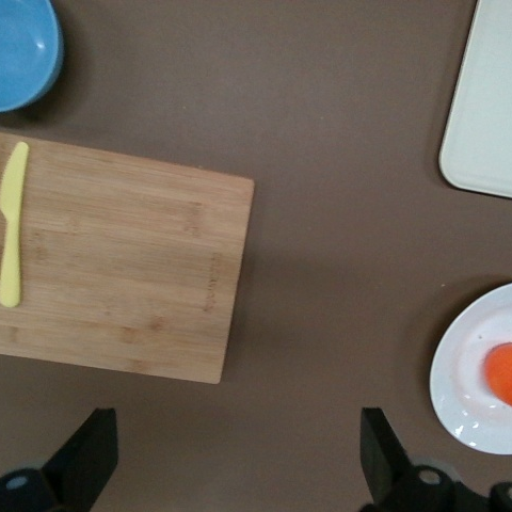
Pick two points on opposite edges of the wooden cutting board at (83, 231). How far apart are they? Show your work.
Actual size ≈ 23.4 cm
Endpoints: (63, 361), (96, 151)
Size in the image = √((96 − 63)² + (361 − 151)²) = 213 px
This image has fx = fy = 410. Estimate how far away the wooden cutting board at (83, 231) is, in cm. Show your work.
Distance from the camera = focal length × actual size ÷ size in the image = 410 × 23.4 ÷ 213 = 45.0 cm
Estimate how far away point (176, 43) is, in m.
0.407
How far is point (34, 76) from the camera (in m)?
0.391
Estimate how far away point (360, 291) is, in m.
0.477
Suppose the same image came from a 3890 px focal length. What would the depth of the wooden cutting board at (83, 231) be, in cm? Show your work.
Distance from the camera = focal length × actual size ÷ size in the image = 3890 × 23.4 ÷ 213 = 427.4 cm
